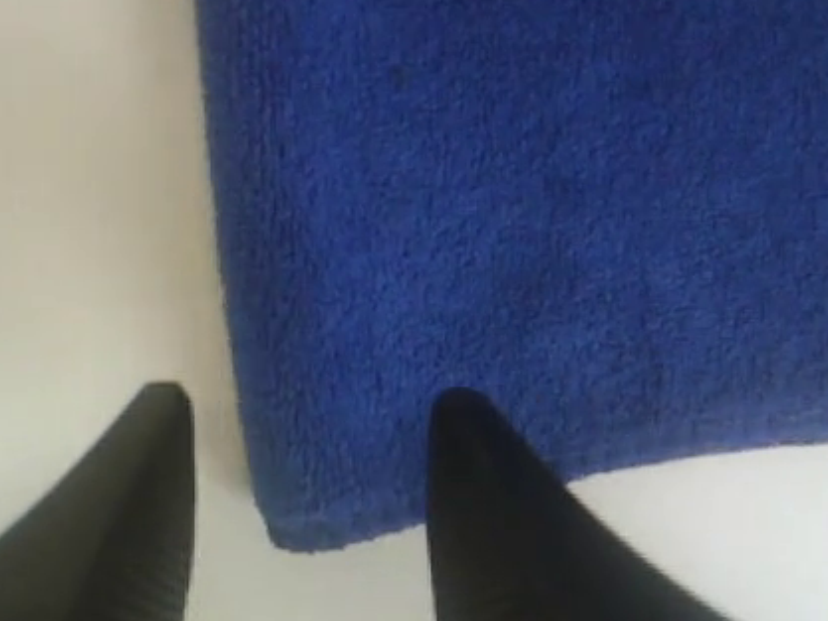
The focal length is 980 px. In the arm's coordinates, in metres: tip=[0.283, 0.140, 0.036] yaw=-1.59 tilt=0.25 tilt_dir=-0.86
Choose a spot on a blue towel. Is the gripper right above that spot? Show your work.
Blue towel: at (576, 46)
Spot straight below the gripper: (269, 376)
Error right in the picture: about 0.047 m
Error up in the picture: about 0.050 m
Picture right, in the arm's axes = (cos(yaw), sin(yaw)) = (cos(-1.59), sin(-1.59)) = (-0.019, -1.000)
Picture up, in the arm's axes = (-sin(yaw), cos(yaw)) = (1.000, -0.019)
Move = error right * picture right + error up * picture up = 0.047 * (-0.019, -1.000) + 0.050 * (1.000, -0.019) = (0.049, -0.048) m
Target = tip + move = (0.283, 0.140) + (0.049, -0.048) = (0.332, 0.092) m
Length of the move = sqrt(0.049^2 + (-0.048)^2) = 0.069 m
Lined up (within 0.02 m)? 0.069 >= 0.02, so no
